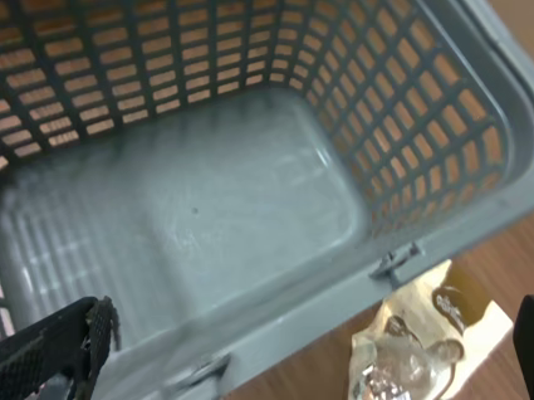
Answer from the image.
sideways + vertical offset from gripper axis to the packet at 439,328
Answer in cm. right 13.6 cm, down 26.7 cm
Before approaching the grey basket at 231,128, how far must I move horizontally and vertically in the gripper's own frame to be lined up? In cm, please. left 9.5 cm, down 9.1 cm
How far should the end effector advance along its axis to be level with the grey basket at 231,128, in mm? about 384 mm
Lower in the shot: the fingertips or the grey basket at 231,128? the fingertips
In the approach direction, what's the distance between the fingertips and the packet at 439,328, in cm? about 24.7 cm
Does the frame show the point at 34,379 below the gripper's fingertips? yes
